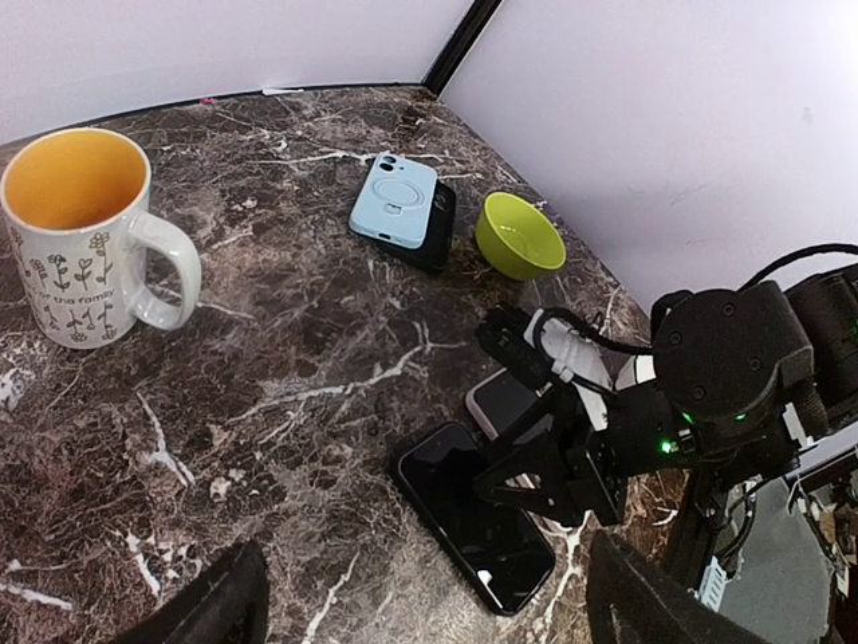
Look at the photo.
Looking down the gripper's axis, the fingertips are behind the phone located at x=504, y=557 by 15 cm.
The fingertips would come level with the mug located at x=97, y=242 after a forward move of 12 cm.
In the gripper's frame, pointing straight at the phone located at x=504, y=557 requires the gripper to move down.
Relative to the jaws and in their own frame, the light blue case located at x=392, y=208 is 3 cm to the left, 1 cm up and 40 cm forward.
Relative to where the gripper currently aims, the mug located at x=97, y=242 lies 16 cm to the left and 5 cm up.
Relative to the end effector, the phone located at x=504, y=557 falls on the right.
